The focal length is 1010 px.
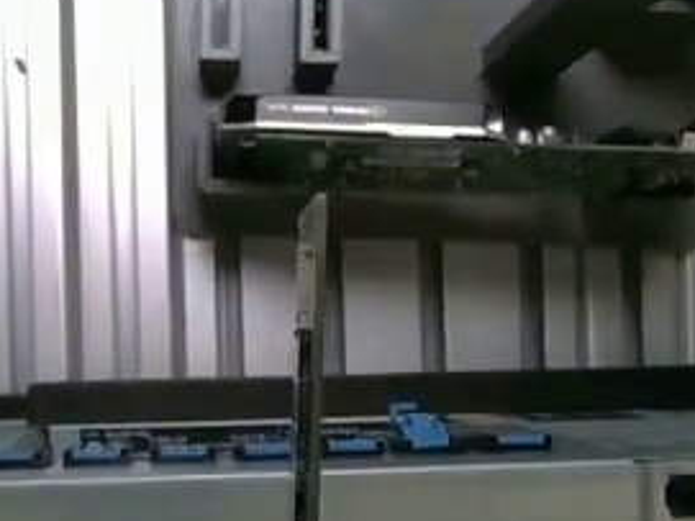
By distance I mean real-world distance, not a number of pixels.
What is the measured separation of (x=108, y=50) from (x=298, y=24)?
7.4 cm

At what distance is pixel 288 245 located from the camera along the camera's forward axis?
394 mm

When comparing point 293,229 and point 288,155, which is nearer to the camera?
point 288,155

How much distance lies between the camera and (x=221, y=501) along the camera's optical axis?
213 mm

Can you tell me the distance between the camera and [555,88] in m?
0.409

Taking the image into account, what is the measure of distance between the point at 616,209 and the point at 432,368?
9.6 cm

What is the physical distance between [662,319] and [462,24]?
0.459ft

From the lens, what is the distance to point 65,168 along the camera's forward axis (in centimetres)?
38.1

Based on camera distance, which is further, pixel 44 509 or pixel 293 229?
pixel 293 229

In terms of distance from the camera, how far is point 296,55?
382 millimetres

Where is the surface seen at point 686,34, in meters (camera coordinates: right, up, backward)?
(0.127, 0.085, -0.409)

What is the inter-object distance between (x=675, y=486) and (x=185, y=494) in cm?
10.9

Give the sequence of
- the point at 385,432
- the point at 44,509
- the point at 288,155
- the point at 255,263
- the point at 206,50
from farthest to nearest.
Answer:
1. the point at 255,263
2. the point at 206,50
3. the point at 288,155
4. the point at 385,432
5. the point at 44,509

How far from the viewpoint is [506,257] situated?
40.8cm

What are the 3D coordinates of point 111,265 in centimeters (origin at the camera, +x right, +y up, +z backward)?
(-9.0, -0.2, -38.0)

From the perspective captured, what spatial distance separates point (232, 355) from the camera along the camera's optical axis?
15.20 inches

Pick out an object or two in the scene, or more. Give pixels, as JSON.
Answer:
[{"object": "ram", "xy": [306, 460]}]

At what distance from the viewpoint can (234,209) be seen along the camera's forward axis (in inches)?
15.07
